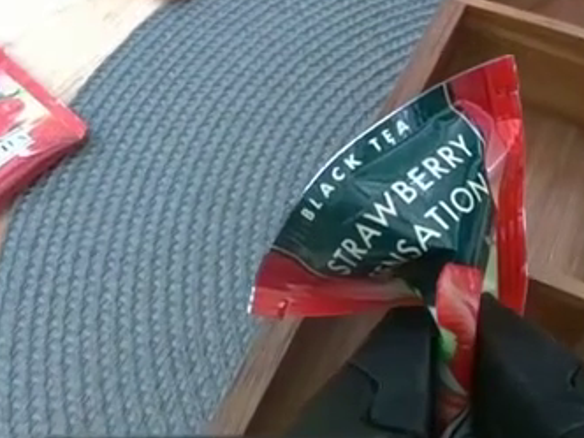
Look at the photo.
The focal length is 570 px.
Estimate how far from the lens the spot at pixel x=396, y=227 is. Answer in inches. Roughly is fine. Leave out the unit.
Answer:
4
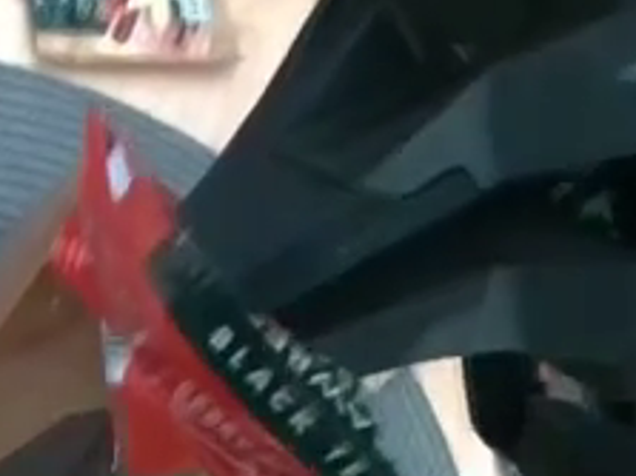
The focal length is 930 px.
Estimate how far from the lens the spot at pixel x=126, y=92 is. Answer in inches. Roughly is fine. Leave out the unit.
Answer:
12
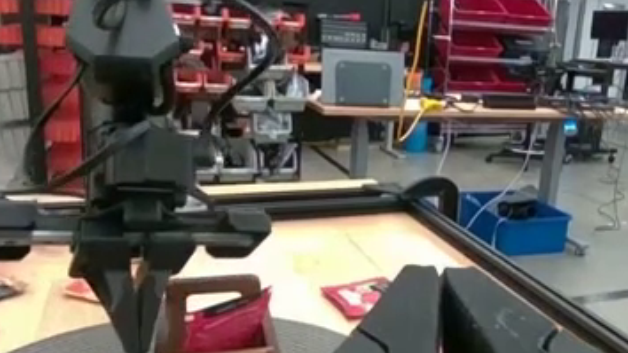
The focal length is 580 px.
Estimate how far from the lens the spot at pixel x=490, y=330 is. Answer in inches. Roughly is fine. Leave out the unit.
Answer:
3
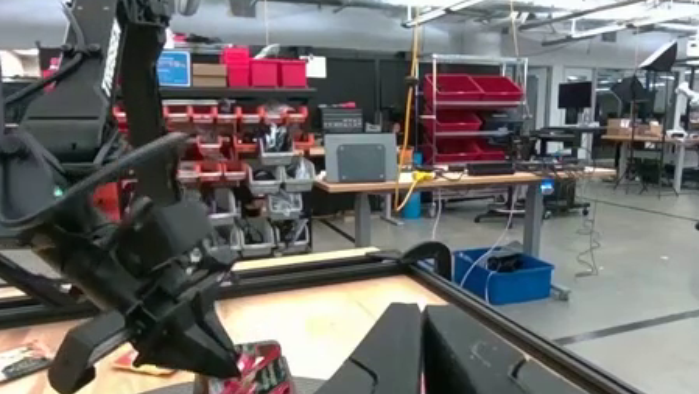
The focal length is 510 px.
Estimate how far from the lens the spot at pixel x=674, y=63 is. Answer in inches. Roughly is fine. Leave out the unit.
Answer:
194
